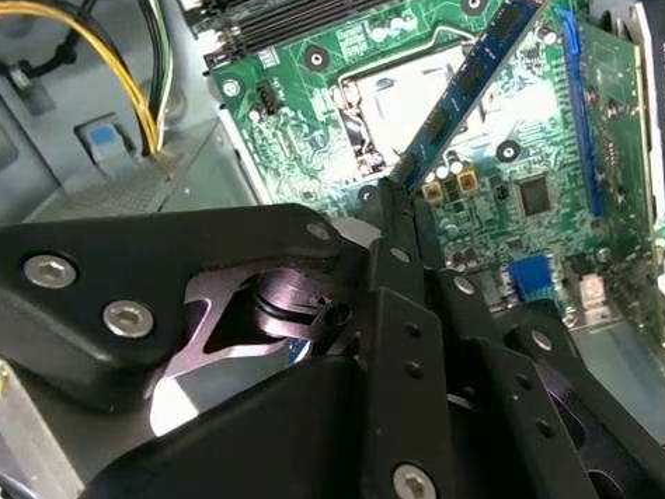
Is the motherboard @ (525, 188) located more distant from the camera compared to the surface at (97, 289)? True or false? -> true
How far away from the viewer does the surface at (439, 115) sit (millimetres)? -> around 167 millimetres
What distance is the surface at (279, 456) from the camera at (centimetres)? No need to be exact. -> around 7 centimetres
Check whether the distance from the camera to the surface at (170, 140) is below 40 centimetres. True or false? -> true
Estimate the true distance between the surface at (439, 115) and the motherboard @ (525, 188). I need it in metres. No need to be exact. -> around 0.14 metres
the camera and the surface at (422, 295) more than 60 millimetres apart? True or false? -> true
